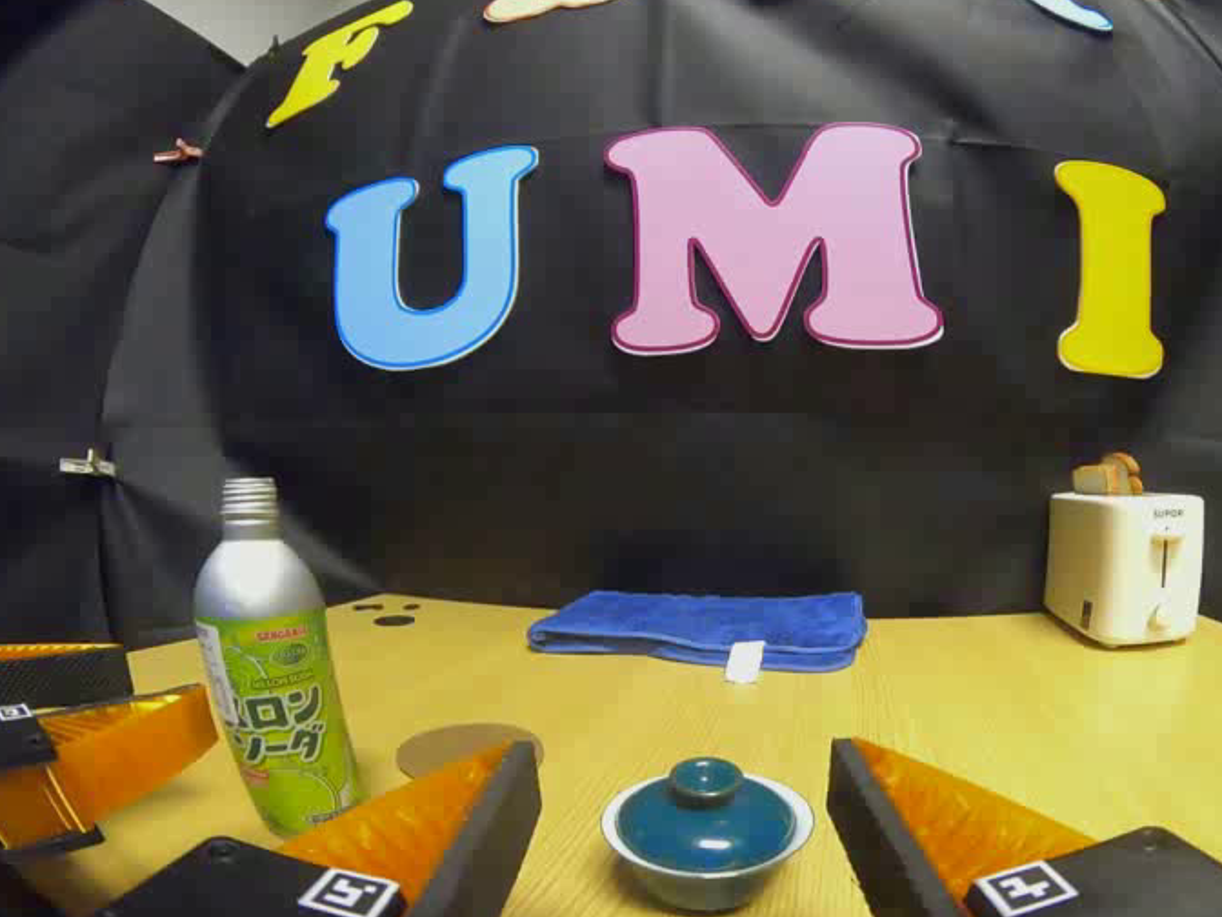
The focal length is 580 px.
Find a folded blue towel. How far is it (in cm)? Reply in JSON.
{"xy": [704, 628], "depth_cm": 63.0}
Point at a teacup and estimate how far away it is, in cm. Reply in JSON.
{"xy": [708, 846], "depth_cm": 17.0}
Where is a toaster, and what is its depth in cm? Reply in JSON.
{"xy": [1124, 564], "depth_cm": 44.5}
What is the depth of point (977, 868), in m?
0.074
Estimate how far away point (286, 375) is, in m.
0.729
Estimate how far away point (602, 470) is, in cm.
71.6
